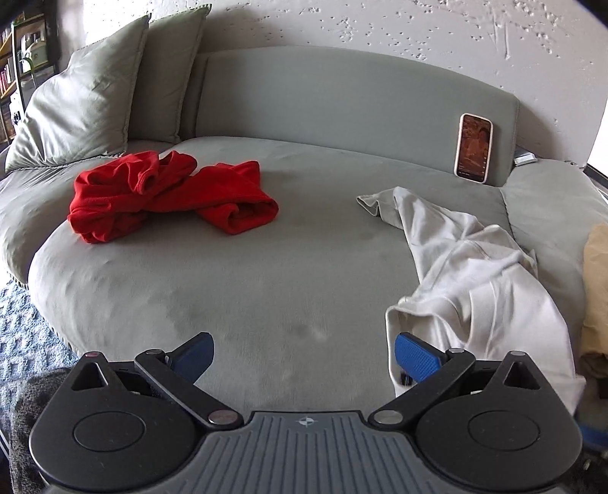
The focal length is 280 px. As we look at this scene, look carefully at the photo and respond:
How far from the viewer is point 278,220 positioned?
0.381 meters

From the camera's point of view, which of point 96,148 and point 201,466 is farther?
point 96,148

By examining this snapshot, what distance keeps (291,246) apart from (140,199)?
202 millimetres

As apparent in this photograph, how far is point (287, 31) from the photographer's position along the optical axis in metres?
0.585

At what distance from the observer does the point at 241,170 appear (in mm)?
447

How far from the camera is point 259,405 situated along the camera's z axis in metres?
0.183

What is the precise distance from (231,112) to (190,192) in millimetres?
433

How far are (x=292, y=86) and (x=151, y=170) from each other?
0.469m

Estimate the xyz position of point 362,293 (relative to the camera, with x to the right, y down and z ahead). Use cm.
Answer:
(5.3, 2.7, 27.4)

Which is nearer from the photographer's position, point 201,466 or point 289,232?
point 201,466

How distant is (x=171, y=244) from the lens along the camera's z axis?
323 millimetres

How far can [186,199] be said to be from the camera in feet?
1.174

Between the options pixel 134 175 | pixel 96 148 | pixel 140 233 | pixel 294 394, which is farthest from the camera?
pixel 96 148

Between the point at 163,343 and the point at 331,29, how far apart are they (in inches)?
31.43

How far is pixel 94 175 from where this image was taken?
0.907ft

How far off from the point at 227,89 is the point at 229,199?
49.0 cm

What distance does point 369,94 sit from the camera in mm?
547

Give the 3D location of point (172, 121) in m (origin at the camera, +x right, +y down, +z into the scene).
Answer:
(-0.384, -0.412, 0.658)

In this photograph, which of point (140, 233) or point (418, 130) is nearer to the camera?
point (140, 233)

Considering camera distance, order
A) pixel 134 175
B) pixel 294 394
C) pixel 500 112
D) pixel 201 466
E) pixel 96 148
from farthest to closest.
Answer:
pixel 96 148, pixel 500 112, pixel 134 175, pixel 294 394, pixel 201 466

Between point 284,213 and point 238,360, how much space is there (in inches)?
9.30

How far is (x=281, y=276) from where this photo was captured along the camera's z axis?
11.35 inches

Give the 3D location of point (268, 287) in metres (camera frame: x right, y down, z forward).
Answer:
(-0.039, 0.020, 0.276)
